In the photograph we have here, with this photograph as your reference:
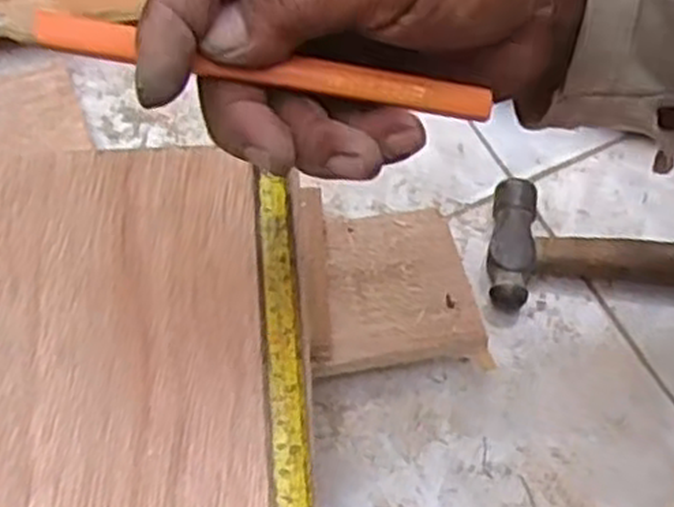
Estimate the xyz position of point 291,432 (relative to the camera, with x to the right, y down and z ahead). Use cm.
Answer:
(-1.8, 7.2, 34.9)

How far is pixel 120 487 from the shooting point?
0.339 metres

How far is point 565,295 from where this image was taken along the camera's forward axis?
1.670 feet

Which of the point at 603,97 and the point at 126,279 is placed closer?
the point at 603,97

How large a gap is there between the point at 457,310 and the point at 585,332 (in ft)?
0.271

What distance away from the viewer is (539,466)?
0.459 m

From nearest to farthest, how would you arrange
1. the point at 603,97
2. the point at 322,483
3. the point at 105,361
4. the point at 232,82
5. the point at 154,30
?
1. the point at 154,30
2. the point at 232,82
3. the point at 603,97
4. the point at 105,361
5. the point at 322,483

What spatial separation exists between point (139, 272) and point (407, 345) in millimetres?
151

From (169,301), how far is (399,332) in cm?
13.9

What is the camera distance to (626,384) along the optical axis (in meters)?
0.483

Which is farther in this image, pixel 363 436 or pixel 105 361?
pixel 363 436

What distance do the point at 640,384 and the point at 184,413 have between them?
0.265 meters

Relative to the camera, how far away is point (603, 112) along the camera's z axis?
32.9cm

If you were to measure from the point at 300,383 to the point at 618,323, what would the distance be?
0.230m

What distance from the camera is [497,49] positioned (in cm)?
28.6

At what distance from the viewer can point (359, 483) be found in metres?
0.453

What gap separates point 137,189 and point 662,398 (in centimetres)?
30.4

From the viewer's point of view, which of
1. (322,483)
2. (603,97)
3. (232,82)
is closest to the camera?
(232,82)

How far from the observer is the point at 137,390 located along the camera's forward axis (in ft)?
1.178

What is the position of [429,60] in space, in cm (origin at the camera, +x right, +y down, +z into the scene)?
(3.0, -6.2, 28.2)

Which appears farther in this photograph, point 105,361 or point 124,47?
point 105,361

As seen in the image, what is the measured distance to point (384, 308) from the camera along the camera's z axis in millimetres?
476

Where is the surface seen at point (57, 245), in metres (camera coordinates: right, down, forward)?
(-0.124, -0.004, 0.390)
